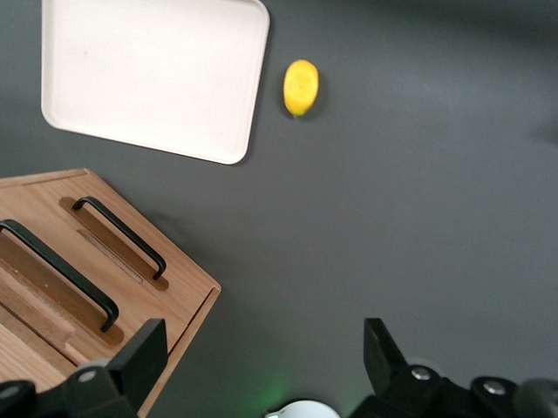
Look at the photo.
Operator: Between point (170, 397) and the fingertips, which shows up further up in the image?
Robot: the fingertips
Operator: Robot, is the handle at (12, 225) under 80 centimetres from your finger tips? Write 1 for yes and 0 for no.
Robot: 1
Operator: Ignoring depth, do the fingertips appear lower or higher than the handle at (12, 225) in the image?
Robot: lower
